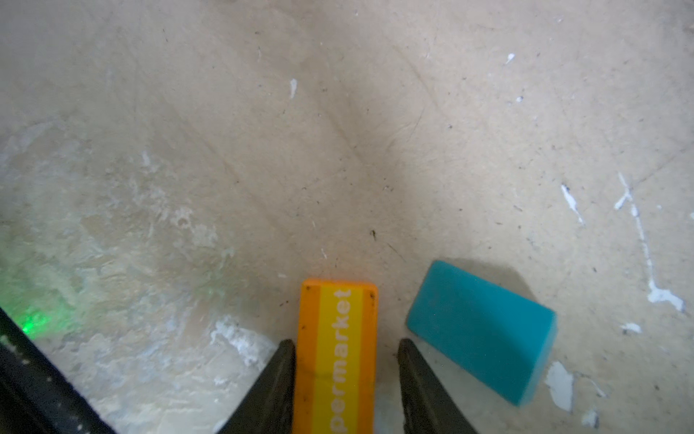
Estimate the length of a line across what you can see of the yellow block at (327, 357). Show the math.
Real size ≈ 2.6 cm
Endpoints: (297, 356), (375, 359)
Size in the image = sqrt((375 - 297)^2 + (359 - 356)^2) = 78 px
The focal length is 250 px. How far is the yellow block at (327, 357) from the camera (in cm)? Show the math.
Distance from the camera = focal length * real size / size in the image = 250 * 2.6 / 78 = 8.3 cm
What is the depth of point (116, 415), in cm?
9.4
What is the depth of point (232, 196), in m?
0.105
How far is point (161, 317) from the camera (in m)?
0.099
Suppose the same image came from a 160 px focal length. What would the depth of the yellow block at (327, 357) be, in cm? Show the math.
Distance from the camera = focal length * real size / size in the image = 160 * 2.6 / 78 = 5.3 cm
